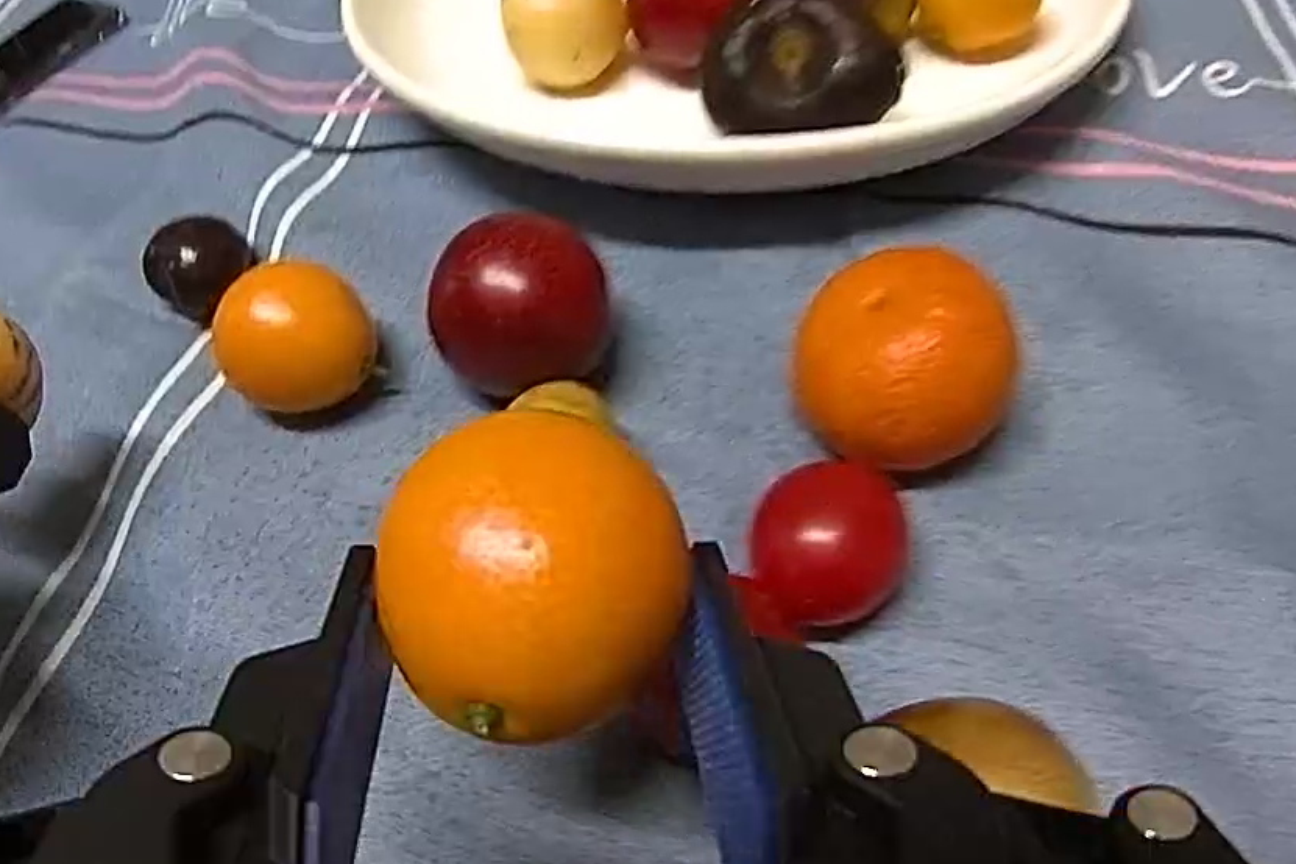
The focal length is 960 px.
[request] Were both items moved onto the same ray from the camera without changing their distances, which would be the occluder, the dark purple fruit at pixel (194,259) or the big orange at pixel (532,582)? Answer in JSON.
[reply] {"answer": "the big orange"}
[request] If this photo were mirrored left-to-right, would the dark purple fruit at pixel (194,259) appear on the left or right of the big orange at pixel (532,582)? Answer in JSON.
[reply] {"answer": "right"}
[request] If the screen darkens row by row starting at the top, which of the big orange at pixel (532,582) or the dark purple fruit at pixel (194,259) goes dark first? Answer in JSON.
[reply] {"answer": "the dark purple fruit"}
[request] With the photo rotated by two full turns, is the big orange at pixel (532,582) to the left or right of the dark purple fruit at pixel (194,259)? Answer in JSON.
[reply] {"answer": "right"}
[request] Which would a tape measure from the camera show a smaller reading for, the dark purple fruit at pixel (194,259) or the big orange at pixel (532,582)? Answer in JSON.
[reply] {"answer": "the big orange"}
